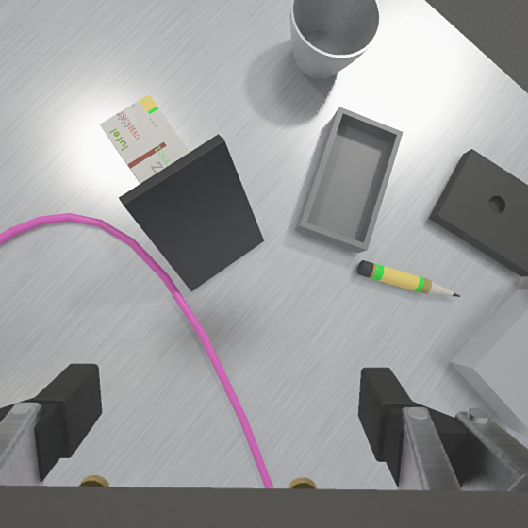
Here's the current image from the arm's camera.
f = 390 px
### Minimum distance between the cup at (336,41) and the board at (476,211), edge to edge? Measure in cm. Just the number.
13

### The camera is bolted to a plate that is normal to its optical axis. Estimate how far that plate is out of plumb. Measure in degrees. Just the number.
81

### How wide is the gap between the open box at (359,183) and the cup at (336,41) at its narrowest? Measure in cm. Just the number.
3

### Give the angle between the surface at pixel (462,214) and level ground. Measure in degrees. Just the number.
0

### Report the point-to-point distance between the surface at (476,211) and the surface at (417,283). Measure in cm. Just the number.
9

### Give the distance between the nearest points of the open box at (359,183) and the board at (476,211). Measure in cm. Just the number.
5

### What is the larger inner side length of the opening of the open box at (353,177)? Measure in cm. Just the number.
10

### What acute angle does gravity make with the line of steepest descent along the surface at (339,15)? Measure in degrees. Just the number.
17

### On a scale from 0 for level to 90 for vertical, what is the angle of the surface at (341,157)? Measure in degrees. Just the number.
0

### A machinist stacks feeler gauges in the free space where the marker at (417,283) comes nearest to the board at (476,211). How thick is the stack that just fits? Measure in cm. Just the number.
5

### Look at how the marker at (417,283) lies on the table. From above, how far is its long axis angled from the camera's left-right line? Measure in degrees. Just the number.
15

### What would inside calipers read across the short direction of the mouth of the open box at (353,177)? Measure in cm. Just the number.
5

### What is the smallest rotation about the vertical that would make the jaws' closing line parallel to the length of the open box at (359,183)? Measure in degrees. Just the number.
72

